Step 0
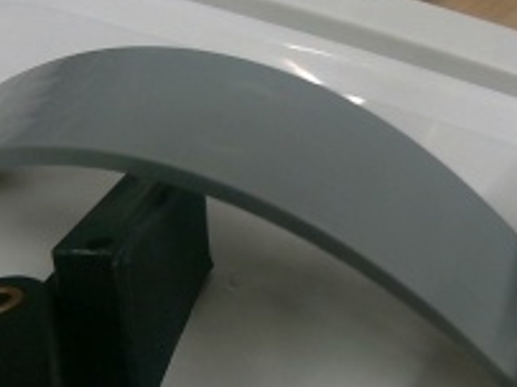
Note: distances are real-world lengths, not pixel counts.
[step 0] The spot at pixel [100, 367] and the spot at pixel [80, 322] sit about 6 millimeters from each other.
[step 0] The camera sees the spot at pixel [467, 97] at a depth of 137 millimeters.
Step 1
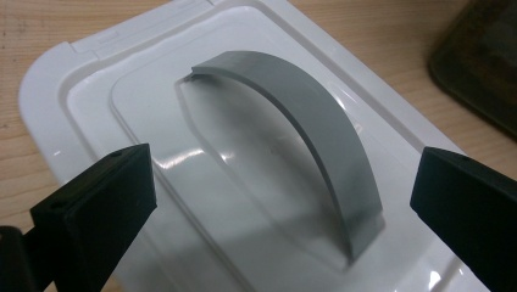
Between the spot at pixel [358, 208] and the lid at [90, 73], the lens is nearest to the spot at pixel [358, 208].
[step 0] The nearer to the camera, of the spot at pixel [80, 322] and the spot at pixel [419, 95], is the spot at pixel [80, 322].
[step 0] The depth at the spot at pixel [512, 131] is 130 millimeters.
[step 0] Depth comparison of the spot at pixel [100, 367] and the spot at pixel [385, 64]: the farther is the spot at pixel [385, 64].
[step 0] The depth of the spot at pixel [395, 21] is 142 millimeters.
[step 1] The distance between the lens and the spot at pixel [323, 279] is 120 millimeters.
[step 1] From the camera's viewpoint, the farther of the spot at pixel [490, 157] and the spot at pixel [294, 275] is the spot at pixel [490, 157].
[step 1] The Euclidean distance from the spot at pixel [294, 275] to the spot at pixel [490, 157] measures 144 millimeters.
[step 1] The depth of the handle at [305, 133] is 112 millimeters.
